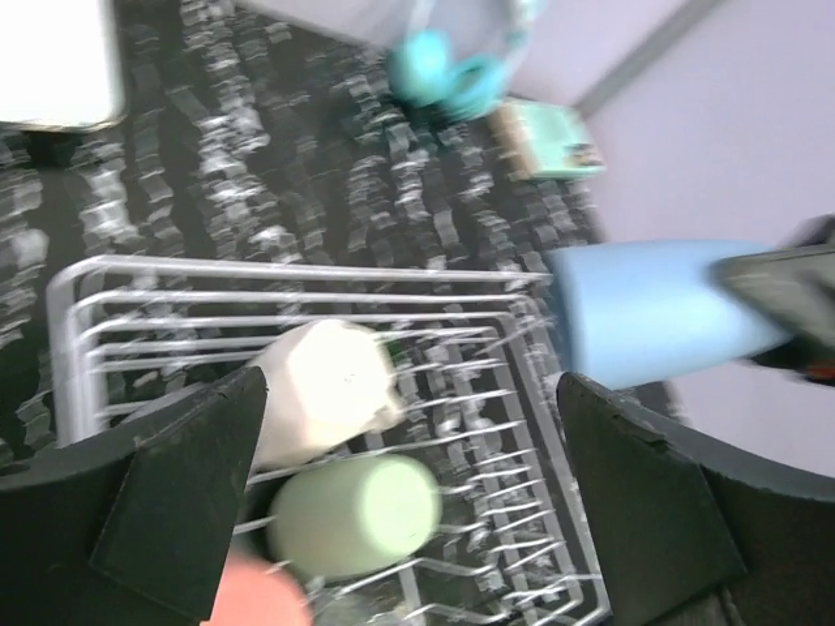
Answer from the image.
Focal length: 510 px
**Is it the blue cup or the pale green tumbler that's closer to the gripper fingers?
[1] the blue cup [2] the pale green tumbler**
1

